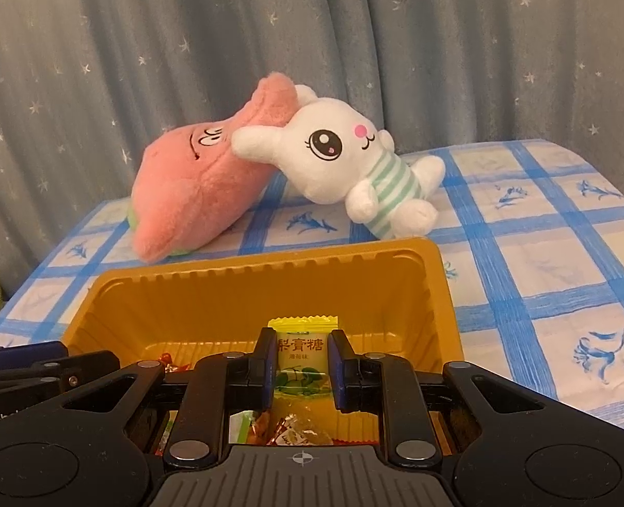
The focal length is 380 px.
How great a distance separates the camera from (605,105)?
478 mm

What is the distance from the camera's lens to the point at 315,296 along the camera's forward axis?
265mm

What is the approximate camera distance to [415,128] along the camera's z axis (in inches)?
21.55

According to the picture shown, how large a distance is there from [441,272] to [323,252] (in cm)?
7.8

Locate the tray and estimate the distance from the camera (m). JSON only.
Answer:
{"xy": [262, 286], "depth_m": 0.267}

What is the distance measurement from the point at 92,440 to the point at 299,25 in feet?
1.655

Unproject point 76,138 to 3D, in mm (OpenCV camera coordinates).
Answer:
(-440, -215, 602)

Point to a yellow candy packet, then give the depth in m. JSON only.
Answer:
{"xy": [301, 353], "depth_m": 0.132}

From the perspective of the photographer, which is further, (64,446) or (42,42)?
(42,42)

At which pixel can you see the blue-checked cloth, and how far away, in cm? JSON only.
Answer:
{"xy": [586, 281], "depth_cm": 26.6}

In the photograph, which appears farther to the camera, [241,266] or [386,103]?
[386,103]

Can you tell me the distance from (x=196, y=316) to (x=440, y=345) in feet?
0.612

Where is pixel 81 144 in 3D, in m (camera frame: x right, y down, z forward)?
(-0.432, -0.203, 0.611)

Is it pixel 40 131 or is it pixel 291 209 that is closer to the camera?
pixel 291 209

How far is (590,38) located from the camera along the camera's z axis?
0.424 meters

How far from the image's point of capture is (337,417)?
22.7 cm

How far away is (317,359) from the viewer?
0.132 metres

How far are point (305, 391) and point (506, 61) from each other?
0.587 meters

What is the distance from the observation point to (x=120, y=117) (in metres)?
0.570

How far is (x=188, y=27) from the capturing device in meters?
0.513
